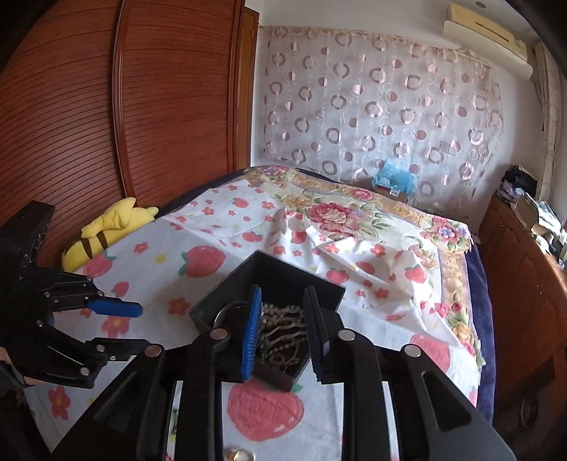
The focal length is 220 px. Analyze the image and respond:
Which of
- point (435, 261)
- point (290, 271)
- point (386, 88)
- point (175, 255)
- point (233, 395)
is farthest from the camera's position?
point (386, 88)

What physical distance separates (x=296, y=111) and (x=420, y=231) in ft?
5.066

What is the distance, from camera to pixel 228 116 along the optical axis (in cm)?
110.8

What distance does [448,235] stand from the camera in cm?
93.3

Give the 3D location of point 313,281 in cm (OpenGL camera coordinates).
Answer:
(3.7, -5.1, -25.8)

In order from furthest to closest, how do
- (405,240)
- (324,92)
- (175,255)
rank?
(324,92)
(405,240)
(175,255)

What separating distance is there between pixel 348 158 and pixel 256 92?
3.822 feet

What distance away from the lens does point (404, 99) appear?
1.314m

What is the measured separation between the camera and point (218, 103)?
3.276 feet

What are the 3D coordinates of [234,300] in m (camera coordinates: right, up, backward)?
(-0.062, -0.079, -0.273)

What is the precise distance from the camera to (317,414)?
0.557ft

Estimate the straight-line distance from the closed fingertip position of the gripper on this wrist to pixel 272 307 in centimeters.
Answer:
15.8

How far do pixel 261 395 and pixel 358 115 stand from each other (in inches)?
77.85

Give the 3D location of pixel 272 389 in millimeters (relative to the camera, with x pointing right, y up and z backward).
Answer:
(-11, -160, -193)

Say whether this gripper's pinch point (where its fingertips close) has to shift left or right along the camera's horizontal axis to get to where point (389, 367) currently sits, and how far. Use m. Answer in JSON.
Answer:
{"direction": "right", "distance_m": 0.039}

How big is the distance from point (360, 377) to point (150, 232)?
0.464m

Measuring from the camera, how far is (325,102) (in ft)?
5.401

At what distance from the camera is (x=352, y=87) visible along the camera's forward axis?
1463 millimetres

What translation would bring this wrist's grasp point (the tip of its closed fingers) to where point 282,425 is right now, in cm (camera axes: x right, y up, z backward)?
(-0.1, -15.0, -3.1)

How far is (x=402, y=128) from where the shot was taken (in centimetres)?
146.5

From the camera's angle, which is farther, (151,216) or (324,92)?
(324,92)

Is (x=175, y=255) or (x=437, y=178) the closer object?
(x=175, y=255)

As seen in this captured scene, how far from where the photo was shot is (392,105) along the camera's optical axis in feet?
4.583

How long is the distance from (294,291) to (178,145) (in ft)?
3.169

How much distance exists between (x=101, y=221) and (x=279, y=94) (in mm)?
1936

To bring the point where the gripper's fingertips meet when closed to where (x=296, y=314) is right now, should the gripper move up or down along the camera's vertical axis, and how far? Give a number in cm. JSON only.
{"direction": "down", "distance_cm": 6.0}
